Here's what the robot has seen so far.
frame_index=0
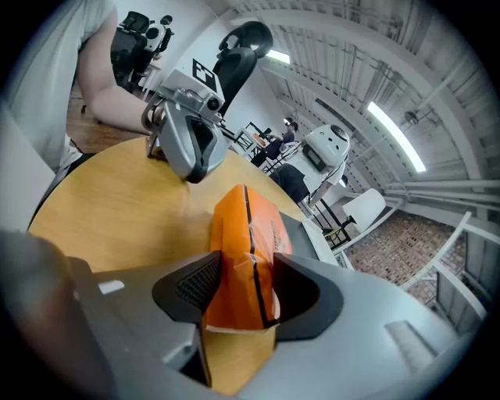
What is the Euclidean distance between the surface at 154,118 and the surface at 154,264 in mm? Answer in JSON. {"answer_mm": 165}
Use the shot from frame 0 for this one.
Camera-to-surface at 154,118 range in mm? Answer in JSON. {"answer_mm": 108}
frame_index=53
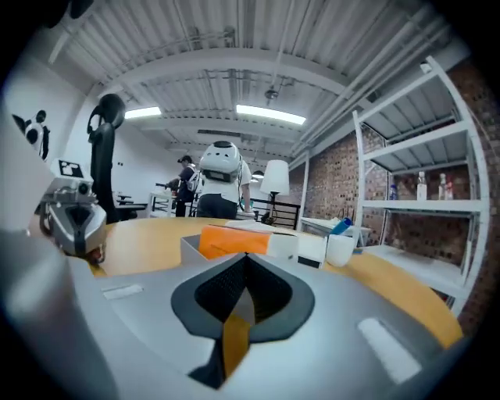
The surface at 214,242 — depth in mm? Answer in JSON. {"answer_mm": 181}
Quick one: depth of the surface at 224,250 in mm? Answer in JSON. {"answer_mm": 167}
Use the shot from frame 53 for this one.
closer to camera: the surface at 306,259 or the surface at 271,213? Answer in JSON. {"answer": "surface at 306,259"}
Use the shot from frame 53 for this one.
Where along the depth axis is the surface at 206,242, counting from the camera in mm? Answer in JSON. {"answer_mm": 189}
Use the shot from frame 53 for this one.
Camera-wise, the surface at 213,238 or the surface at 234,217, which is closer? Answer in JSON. {"answer": "surface at 213,238"}
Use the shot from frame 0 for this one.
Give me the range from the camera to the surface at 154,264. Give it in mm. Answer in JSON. {"answer_mm": 77}
